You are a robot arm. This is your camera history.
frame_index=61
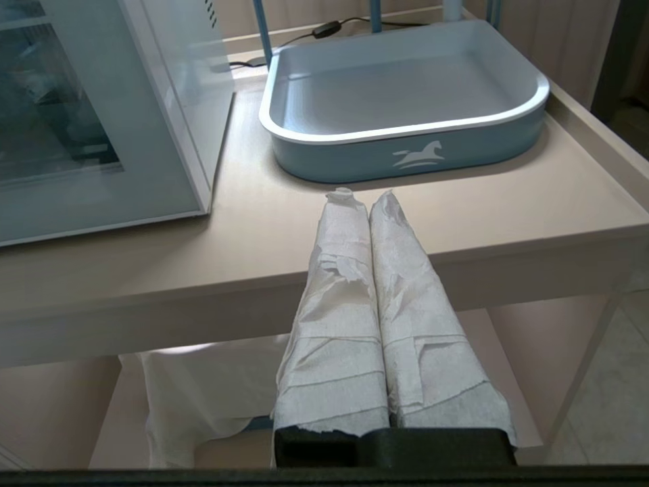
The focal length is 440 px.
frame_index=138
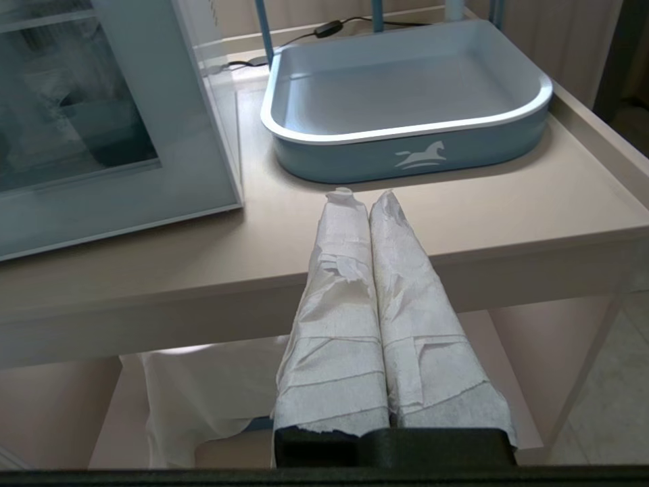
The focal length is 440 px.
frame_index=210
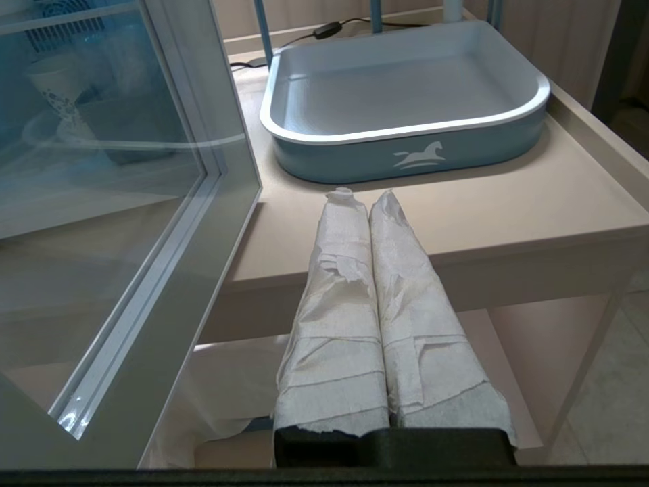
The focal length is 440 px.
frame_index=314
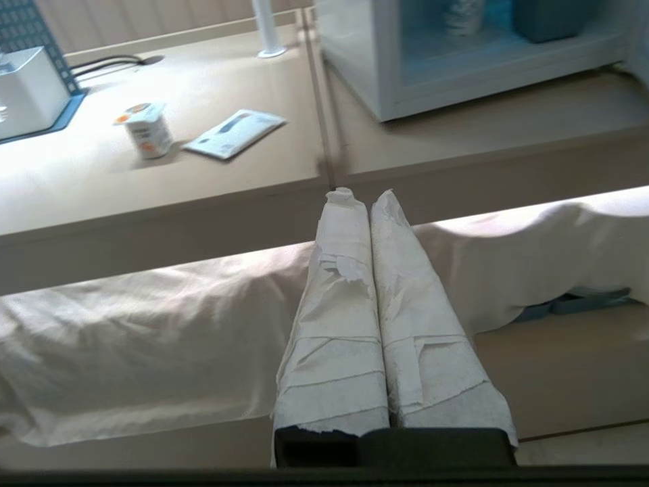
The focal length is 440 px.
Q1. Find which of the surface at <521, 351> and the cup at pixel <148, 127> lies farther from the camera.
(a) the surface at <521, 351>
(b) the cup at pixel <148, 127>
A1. a

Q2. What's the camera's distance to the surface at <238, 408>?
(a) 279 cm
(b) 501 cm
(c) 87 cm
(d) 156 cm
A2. c

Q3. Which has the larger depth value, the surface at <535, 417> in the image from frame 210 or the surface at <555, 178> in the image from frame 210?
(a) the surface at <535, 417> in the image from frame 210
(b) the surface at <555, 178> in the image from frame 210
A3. a

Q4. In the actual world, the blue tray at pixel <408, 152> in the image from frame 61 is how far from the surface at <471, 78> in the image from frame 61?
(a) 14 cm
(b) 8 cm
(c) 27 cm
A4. c

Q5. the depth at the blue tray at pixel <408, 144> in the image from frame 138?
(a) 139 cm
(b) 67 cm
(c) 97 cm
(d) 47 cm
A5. d

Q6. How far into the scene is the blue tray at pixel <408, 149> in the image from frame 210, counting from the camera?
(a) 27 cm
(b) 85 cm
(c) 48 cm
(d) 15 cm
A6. c

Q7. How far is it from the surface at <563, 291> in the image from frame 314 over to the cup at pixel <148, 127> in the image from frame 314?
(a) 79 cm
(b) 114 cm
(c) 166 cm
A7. a

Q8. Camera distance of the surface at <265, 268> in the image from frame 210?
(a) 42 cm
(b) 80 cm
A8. a

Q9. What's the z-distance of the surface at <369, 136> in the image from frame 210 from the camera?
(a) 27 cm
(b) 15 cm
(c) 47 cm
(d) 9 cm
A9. c

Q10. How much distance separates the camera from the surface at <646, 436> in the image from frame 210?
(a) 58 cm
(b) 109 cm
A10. b

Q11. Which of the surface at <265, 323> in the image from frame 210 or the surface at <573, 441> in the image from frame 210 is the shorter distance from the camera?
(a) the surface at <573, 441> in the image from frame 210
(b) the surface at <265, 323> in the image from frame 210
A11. b

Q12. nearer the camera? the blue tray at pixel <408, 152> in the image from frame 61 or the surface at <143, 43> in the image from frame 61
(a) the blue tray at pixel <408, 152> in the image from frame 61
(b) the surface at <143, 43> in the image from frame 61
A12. b

